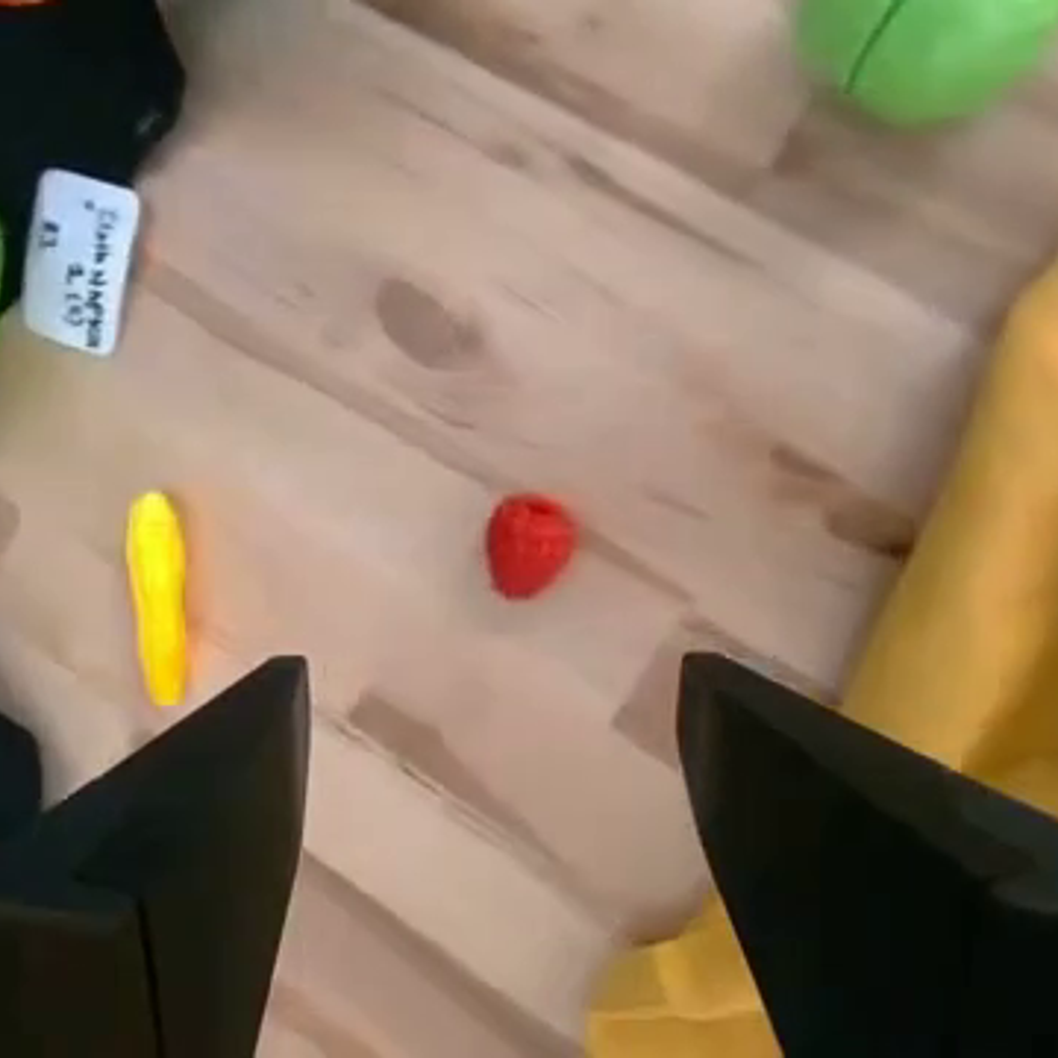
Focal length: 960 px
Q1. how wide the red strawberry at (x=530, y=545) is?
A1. 24 millimetres

